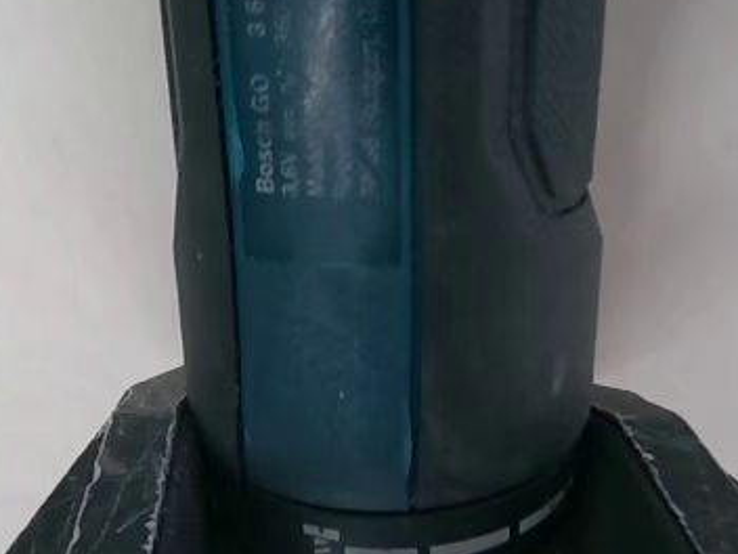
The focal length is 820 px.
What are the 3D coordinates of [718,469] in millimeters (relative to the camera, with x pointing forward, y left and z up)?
(73, -31, -17)

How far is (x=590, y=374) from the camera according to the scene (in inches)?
3.00

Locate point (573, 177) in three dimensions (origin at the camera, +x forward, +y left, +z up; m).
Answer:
(0.067, -0.016, 0.008)

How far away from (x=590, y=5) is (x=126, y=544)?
5.6 cm

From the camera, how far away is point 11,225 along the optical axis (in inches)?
3.53

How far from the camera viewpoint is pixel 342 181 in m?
0.06

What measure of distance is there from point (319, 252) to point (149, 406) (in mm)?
28

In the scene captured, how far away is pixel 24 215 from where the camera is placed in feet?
0.29

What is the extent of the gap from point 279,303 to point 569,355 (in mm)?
26

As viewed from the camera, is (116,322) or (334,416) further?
(116,322)

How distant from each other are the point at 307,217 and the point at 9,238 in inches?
1.80

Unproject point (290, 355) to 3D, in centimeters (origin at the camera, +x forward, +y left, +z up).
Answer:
(6.5, 0.6, -0.6)

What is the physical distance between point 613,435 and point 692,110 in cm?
3.5

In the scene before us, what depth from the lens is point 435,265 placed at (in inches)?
2.46

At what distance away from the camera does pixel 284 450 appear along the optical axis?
0.223 ft

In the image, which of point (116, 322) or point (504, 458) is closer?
point (504, 458)

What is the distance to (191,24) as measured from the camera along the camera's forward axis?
2.45 inches

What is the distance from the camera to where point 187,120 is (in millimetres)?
65

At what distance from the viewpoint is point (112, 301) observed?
93 millimetres
